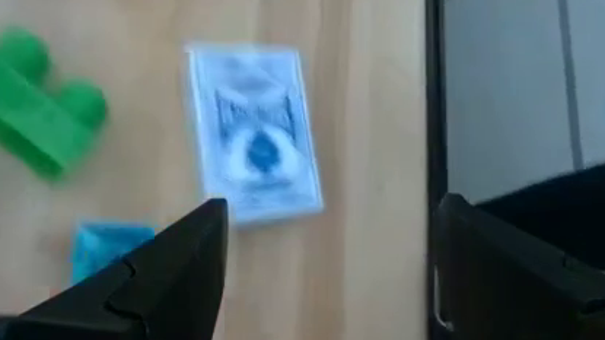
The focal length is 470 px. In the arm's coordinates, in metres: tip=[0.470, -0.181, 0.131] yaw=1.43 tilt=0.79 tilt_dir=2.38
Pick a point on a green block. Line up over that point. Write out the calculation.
Green block: pixel (21, 98)
Where the gripper would land: (160, 238)
Offset right in the picture ≈ -0.067 m
Offset up in the picture ≈ 0.050 m
Picture right, in the arm's axes = (cos(yaw), sin(yaw)) = (cos(1.43), sin(1.43)) = (0.140, 0.990)
Picture up, in the arm's axes = (-sin(yaw), cos(yaw)) = (-0.990, 0.140)
Move = offset right * picture right + offset up * picture up = -0.067 * (0.140, 0.990) + 0.050 * (-0.990, 0.140) = (-0.059, -0.059) m
Goal = tip + move = (0.470, -0.181) + (-0.059, -0.059) = (0.411, -0.240) m
Length of the move = sqrt((-0.059)^2 + (-0.059)^2) = 0.083 m
Lined up before moving (within 0.02 m)? 0.083 >= 0.02, so no
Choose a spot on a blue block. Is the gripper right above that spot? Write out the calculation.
Blue block: pixel (108, 248)
Where the gripper would land: (160, 238)
Offset right in the picture ≈ -0.026 m
Offset up in the picture ≈ -0.006 m
Picture right, in the arm's axes = (cos(yaw), sin(yaw)) = (cos(1.43), sin(1.43)) = (0.140, 0.990)
Picture up, in the arm's axes = (-sin(yaw), cos(yaw)) = (-0.990, 0.140)
Move = offset right * picture right + offset up * picture up = -0.026 * (0.140, 0.990) + (-0.006) * (-0.990, 0.140) = (0.002, -0.027) m
Goal = tip + move = (0.470, -0.181) + (0.002, -0.027) = (0.472, -0.208) m
Length of the move = sqrt(0.002^2 + (-0.027)^2) = 0.027 m
Lined up (within 0.02 m)? 0.027 >= 0.02, so no
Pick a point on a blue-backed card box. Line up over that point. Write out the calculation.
Blue-backed card box: pixel (252, 134)
Where the gripper would land: (160, 238)
Offset right in the picture ≈ 0.040 m
Offset up in the picture ≈ 0.053 m
Picture right, in the arm's axes = (cos(yaw), sin(yaw)) = (cos(1.43), sin(1.43)) = (0.140, 0.990)
Picture up, in the arm's axes = (-sin(yaw), cos(yaw)) = (-0.990, 0.140)
Move = offset right * picture right + offset up * picture up = 0.040 * (0.140, 0.990) + 0.053 * (-0.990, 0.140) = (-0.047, 0.047) m
Goal = tip + move = (0.470, -0.181) + (-0.047, 0.047) = (0.423, -0.134) m
Length of the move = sqrt((-0.047)^2 + 0.047^2) = 0.066 m
Lined up before moving (within 0.02 m)? 0.066 >= 0.02, so no
